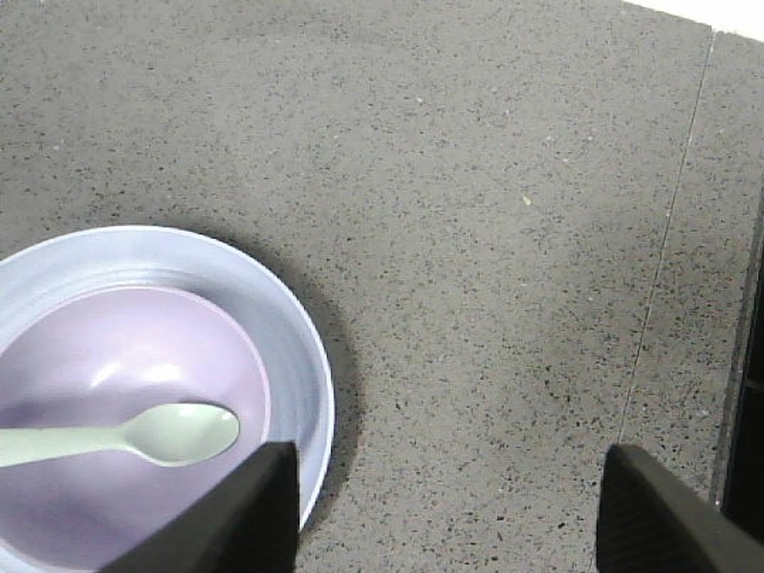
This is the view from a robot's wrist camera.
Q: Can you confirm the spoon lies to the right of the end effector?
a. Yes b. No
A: b.
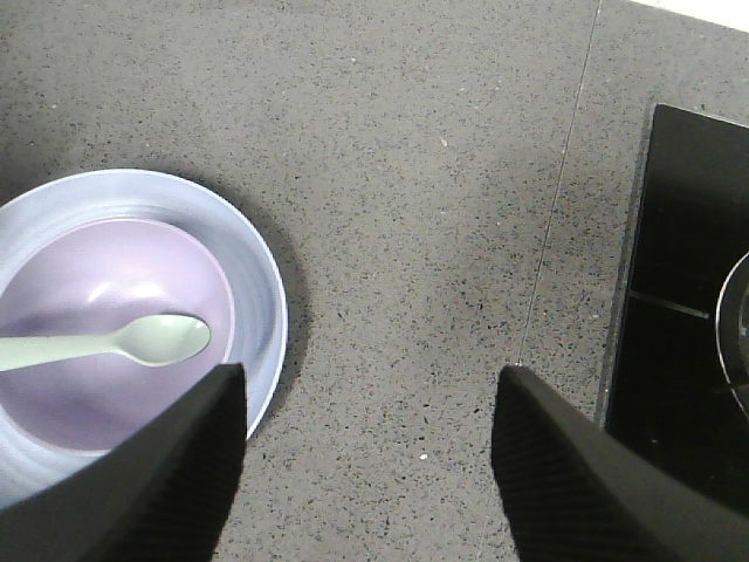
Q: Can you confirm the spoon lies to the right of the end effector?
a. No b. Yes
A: a.
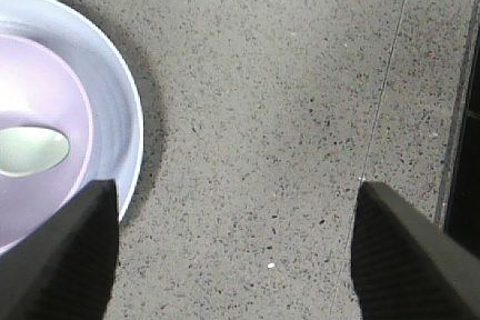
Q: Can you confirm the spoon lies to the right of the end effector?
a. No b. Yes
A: a.
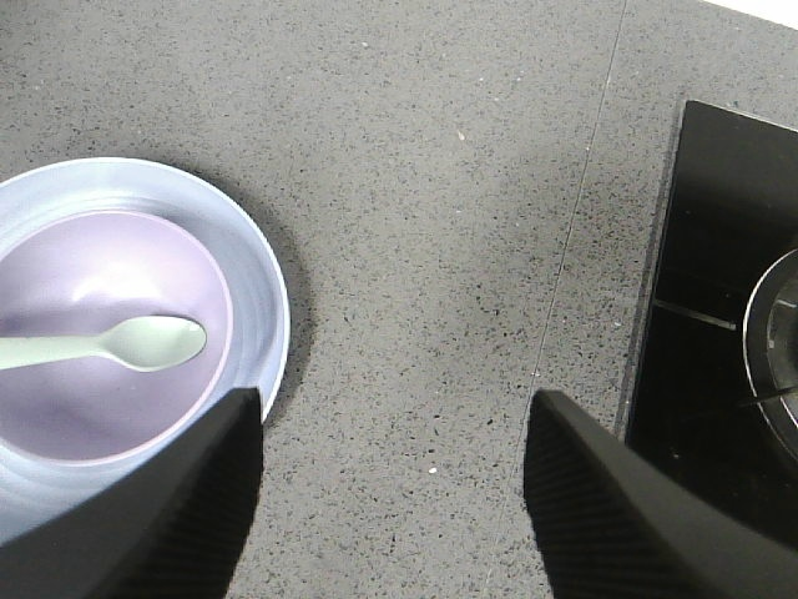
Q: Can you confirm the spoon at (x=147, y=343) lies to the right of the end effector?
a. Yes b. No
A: b.
